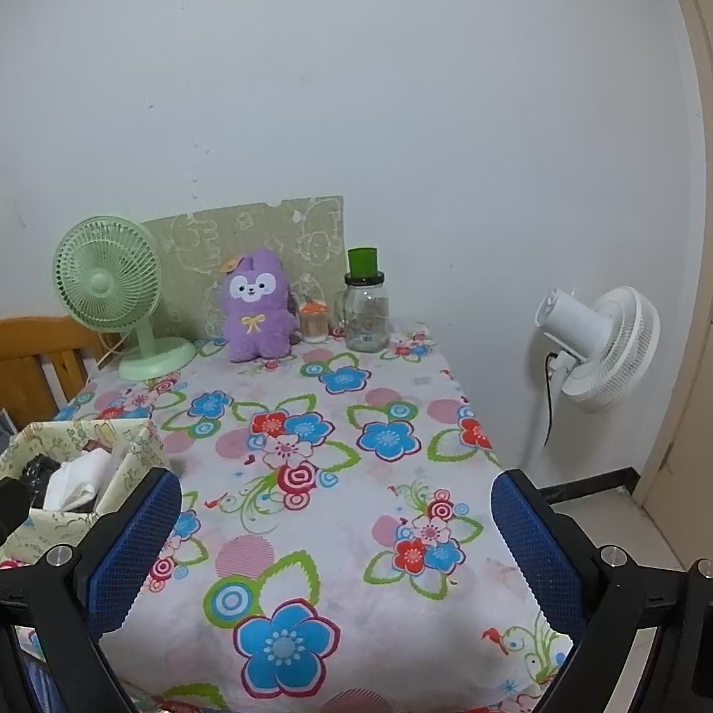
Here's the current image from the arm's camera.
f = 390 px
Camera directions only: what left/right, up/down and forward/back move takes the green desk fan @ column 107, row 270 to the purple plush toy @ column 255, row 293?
0.230 meters to the right, 0.023 meters down, 0.158 meters forward.
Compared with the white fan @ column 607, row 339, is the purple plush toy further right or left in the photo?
Left.
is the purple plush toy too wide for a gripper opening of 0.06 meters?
Yes.
